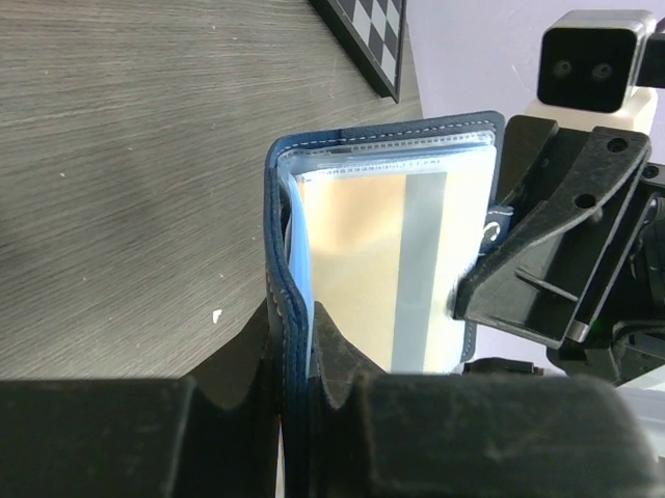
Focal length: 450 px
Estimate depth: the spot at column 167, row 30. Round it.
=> 0.27 m
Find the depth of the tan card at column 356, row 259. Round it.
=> 0.15 m
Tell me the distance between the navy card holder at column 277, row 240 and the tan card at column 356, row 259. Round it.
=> 0.05 m
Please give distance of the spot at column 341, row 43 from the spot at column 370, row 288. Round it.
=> 0.39 m
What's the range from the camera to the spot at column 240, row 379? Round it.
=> 0.08 m
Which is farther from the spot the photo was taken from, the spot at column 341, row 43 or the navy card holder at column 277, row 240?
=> the spot at column 341, row 43
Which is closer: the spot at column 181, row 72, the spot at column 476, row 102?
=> the spot at column 181, row 72
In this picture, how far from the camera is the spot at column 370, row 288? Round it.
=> 0.16 m
